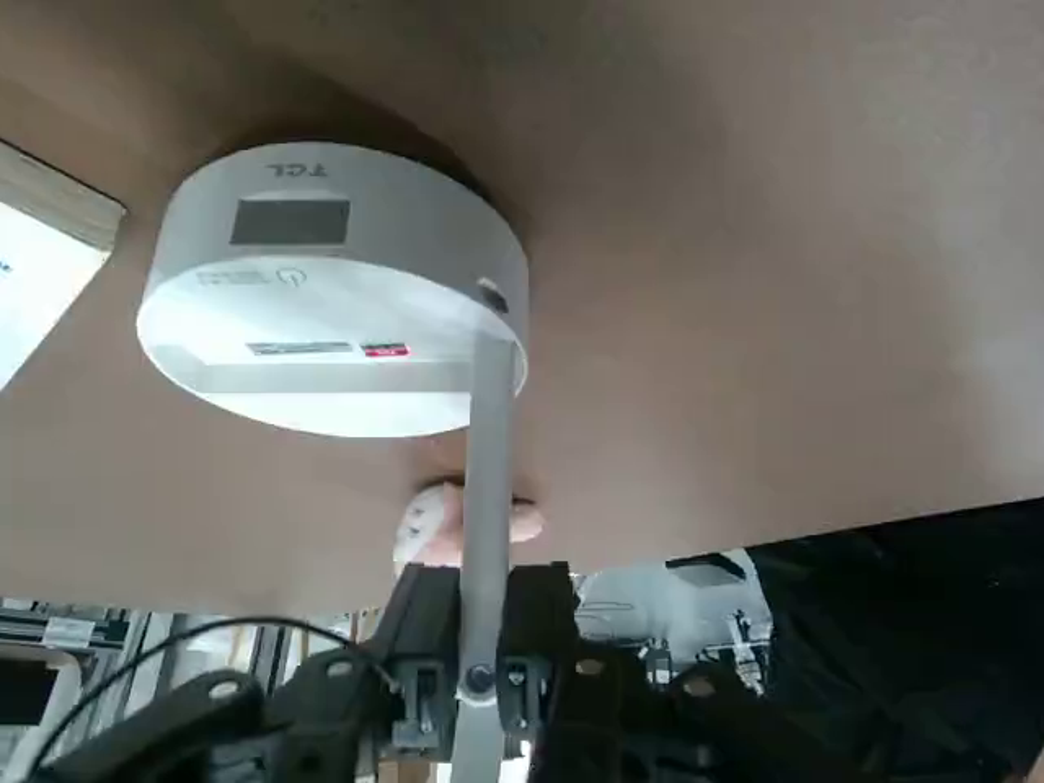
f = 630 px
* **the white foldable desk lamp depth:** 16.8 centimeters
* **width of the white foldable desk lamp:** 10.5 centimeters
